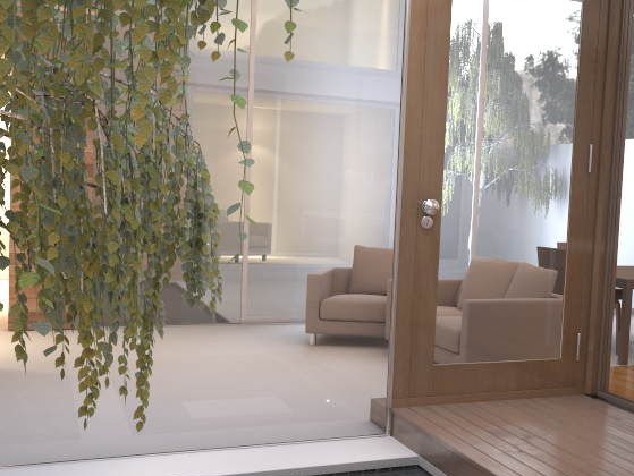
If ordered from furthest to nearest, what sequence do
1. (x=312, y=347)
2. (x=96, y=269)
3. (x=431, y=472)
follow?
(x=312, y=347) > (x=431, y=472) > (x=96, y=269)

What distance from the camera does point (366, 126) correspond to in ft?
14.9

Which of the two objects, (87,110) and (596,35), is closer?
(87,110)

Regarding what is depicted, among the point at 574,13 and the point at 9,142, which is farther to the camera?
the point at 574,13

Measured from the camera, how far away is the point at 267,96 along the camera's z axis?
4.41 meters

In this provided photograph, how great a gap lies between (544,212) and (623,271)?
51 centimetres

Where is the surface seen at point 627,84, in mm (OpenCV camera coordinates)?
(1547, -800, 4716)

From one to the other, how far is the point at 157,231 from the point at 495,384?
2.79 m

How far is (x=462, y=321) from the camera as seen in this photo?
15.4 ft

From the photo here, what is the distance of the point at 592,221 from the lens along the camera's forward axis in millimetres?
4844

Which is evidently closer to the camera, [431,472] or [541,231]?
[431,472]

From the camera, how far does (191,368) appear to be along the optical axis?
4.40 m

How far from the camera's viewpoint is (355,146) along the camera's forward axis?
4.52 m

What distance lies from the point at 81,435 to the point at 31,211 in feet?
8.74

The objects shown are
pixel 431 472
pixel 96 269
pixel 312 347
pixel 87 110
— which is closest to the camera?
pixel 87 110

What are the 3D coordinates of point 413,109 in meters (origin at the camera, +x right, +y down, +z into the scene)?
(0.44, -0.61, 4.57)

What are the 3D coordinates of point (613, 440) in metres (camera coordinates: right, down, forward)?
(1.26, 0.87, 3.92)

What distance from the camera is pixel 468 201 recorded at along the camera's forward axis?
468cm

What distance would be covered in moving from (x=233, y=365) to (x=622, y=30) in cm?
251

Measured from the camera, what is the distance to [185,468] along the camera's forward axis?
4168mm

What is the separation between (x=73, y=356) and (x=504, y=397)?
198 centimetres

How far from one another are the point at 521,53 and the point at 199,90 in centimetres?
153

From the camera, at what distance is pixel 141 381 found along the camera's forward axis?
7.73ft
